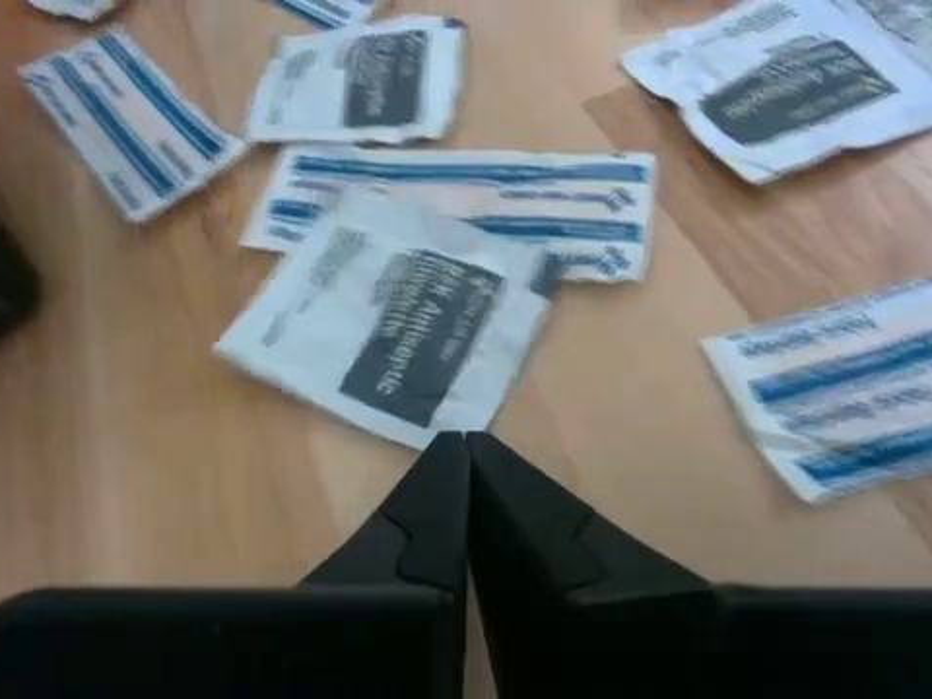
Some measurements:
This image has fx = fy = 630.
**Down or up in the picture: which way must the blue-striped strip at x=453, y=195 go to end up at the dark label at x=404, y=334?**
Down

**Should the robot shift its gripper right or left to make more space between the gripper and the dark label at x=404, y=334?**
Right

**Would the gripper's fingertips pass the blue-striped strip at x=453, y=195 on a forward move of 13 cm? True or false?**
True

